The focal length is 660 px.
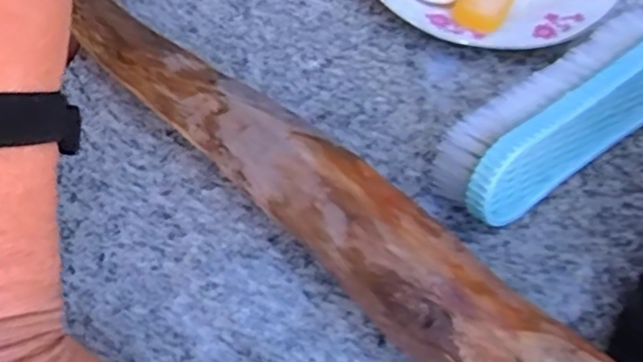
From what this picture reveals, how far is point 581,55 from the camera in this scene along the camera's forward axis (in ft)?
1.193

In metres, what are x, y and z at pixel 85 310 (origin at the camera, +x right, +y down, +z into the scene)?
(-0.115, 0.063, 0.318)

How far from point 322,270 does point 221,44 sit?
14.8 cm

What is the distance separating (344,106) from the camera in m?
0.377

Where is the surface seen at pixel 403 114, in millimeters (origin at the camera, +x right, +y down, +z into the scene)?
(46, -38, 378)

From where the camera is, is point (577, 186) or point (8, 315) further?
point (577, 186)

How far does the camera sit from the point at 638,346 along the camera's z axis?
1.044ft

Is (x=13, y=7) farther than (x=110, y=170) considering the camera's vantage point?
No

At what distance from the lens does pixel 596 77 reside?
0.346 meters

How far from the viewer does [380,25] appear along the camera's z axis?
0.401 m

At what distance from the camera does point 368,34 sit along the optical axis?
39.8 centimetres

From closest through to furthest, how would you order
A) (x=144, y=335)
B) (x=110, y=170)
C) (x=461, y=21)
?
(x=144, y=335) < (x=110, y=170) < (x=461, y=21)

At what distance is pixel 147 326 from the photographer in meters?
0.318

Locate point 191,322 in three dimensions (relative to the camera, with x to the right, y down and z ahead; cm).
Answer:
(-6.4, 6.9, 32.1)

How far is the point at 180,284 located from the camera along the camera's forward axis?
12.90 inches

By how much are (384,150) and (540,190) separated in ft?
0.278

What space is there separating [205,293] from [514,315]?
144mm

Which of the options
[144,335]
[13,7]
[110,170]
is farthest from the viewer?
[110,170]

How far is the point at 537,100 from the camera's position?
343 millimetres

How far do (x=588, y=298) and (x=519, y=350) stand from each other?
90 mm

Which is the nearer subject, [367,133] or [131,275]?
[131,275]

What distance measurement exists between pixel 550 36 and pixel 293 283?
0.677 feet

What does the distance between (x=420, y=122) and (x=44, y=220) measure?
0.209 meters
